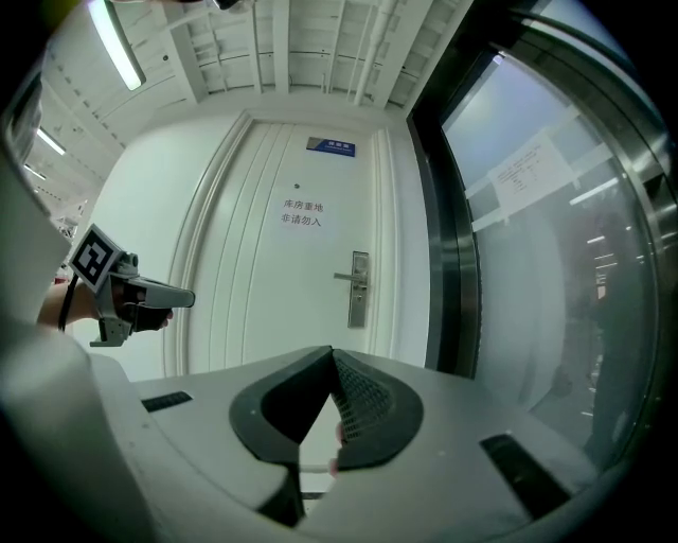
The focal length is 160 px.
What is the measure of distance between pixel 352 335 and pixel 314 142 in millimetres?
1069

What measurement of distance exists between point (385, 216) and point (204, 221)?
2.840 ft

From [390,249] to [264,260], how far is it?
556 millimetres

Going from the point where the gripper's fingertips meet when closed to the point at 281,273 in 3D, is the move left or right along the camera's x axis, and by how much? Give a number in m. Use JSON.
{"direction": "left", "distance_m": 0.234}

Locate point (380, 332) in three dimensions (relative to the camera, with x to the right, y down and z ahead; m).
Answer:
(0.177, 0.261, 0.629)

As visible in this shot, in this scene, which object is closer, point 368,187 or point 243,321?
point 243,321

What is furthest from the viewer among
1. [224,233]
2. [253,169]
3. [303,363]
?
[253,169]

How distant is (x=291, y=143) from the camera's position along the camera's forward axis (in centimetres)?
78.1

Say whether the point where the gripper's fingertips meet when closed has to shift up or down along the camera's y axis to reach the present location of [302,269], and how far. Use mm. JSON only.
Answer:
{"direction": "up", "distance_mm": 53}

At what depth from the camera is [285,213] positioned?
703 millimetres

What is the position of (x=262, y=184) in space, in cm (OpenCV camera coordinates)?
(-38.6, -43.6, 71.2)

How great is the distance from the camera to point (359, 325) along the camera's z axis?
2.157 ft

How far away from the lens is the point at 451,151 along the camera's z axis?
70.0 cm

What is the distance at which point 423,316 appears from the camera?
681 mm

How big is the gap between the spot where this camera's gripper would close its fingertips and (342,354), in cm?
1.4

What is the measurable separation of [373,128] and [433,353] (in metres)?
1.373

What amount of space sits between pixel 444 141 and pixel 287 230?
3.583ft

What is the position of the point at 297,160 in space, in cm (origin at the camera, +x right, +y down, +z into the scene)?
(-22.5, -59.7, 76.4)

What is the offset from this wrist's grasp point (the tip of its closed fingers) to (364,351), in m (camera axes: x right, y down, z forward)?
(0.122, 0.300, 0.536)

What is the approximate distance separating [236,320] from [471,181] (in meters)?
1.262

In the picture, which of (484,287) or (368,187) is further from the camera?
(368,187)

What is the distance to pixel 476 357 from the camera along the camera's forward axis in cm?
49.8

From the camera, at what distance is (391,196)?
747 millimetres

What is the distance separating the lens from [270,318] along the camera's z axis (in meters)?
0.615

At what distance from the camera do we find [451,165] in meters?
0.704

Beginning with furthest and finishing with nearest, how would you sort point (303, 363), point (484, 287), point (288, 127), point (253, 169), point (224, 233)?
point (288, 127) → point (253, 169) → point (224, 233) → point (484, 287) → point (303, 363)

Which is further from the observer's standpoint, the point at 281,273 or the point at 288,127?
the point at 288,127
